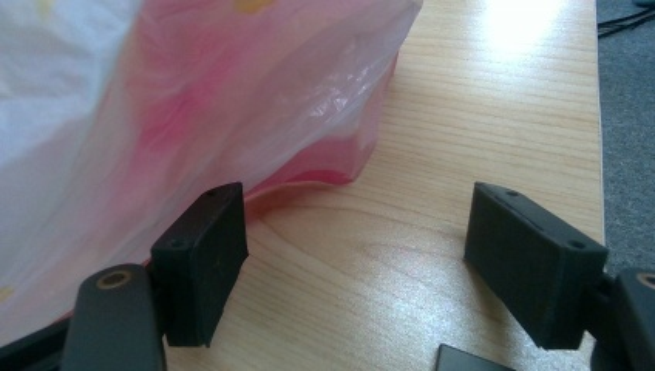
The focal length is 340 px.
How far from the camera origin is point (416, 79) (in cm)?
15.5

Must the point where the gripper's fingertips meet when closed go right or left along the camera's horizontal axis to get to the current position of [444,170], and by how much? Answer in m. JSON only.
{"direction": "right", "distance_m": 0.034}

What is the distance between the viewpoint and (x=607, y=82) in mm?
1004

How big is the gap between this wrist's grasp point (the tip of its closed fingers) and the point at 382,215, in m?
0.011

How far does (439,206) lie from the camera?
11.5 centimetres

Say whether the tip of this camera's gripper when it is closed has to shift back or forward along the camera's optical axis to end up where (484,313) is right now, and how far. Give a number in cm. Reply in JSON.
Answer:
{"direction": "back", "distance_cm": 1.9}

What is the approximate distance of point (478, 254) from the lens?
9.2 cm

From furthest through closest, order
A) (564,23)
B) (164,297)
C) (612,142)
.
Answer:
(612,142)
(564,23)
(164,297)

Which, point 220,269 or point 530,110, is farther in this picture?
point 530,110

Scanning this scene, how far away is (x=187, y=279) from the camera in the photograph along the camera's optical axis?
62mm

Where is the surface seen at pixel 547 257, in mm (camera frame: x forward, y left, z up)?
(63, -42, -14)

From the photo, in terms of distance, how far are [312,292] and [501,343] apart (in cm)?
5.3

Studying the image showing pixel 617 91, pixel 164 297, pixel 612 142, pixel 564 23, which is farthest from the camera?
pixel 617 91

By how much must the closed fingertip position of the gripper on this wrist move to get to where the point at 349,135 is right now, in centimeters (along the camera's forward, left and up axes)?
(0.4, 0.1, 2.4)

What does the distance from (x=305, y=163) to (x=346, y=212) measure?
0.023 m

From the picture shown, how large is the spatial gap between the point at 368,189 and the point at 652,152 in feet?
3.580

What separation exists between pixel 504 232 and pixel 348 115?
0.201ft

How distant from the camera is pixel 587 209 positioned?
0.107 metres

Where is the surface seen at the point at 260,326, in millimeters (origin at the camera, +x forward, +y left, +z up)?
(99, 20, -42)

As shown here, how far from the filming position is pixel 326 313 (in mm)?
99

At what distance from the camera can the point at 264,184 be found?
0.418ft

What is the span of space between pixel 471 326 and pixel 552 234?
4.1 centimetres

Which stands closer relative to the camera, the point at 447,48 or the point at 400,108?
the point at 400,108

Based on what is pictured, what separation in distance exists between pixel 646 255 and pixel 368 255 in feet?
2.967

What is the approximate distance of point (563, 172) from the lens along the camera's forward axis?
0.116 metres

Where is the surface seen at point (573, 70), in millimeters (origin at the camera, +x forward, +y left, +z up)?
(145, -108, 50)

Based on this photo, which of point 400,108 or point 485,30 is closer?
point 400,108
